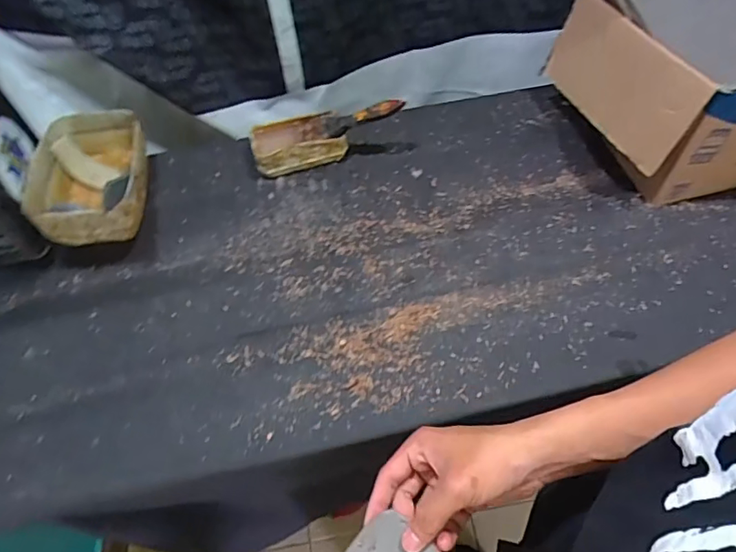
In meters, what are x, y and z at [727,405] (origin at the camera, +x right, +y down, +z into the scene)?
(0.199, 0.072, 0.284)

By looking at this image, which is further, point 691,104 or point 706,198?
point 706,198

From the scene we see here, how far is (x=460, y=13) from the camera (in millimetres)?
873

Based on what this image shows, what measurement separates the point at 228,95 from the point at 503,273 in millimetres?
525

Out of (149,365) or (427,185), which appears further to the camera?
(427,185)

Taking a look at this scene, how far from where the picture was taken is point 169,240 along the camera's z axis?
67.6cm

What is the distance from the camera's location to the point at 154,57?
0.741m

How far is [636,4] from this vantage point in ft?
1.872

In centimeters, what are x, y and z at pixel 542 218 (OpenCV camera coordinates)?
(22.4, -7.4, 65.9)

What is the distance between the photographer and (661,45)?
0.550 metres

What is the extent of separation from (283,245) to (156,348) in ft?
0.659

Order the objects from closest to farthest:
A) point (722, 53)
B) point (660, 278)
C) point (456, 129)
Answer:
point (722, 53) < point (660, 278) < point (456, 129)

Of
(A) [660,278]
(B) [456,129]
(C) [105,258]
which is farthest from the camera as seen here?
(B) [456,129]

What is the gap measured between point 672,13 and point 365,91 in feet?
1.628

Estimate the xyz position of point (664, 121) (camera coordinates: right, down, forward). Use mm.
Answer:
(330, -172, 571)

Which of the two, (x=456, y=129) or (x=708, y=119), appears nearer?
(x=708, y=119)

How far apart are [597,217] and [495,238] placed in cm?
13.7

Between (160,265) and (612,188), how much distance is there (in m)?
0.618

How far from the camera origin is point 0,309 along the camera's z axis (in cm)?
63.8

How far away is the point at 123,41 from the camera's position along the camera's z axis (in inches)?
28.52

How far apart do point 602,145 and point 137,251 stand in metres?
0.667

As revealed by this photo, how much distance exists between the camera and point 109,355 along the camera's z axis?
0.573 meters

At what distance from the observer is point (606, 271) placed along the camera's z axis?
61.5cm
